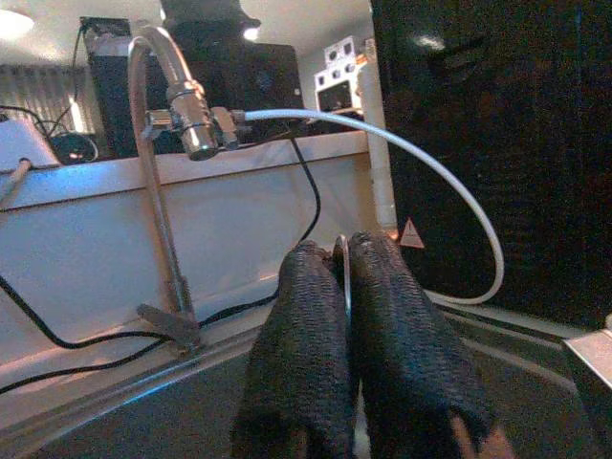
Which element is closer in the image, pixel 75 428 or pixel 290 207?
pixel 75 428

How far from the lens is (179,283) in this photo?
44.8 centimetres

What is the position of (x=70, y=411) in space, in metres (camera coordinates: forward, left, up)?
(0.373, 0.233, -0.178)

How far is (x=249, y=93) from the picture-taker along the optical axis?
0.571 m

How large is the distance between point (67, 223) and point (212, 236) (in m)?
0.168

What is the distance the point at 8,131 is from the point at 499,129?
47.1 centimetres

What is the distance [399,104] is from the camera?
484 mm

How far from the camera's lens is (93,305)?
434 millimetres

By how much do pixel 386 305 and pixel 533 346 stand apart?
379mm

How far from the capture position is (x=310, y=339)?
0.061m

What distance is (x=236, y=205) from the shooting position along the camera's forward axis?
0.527 m

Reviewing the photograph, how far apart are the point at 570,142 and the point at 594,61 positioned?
0.065 metres

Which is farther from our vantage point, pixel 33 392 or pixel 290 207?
pixel 290 207

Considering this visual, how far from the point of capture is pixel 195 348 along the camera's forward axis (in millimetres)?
456

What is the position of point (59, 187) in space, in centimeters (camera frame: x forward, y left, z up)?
(39.7, 25.9, 4.4)

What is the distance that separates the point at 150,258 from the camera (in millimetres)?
461

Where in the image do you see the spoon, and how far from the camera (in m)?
(342, 276), 0.081 m

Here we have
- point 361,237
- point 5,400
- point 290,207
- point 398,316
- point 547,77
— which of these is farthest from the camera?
point 290,207
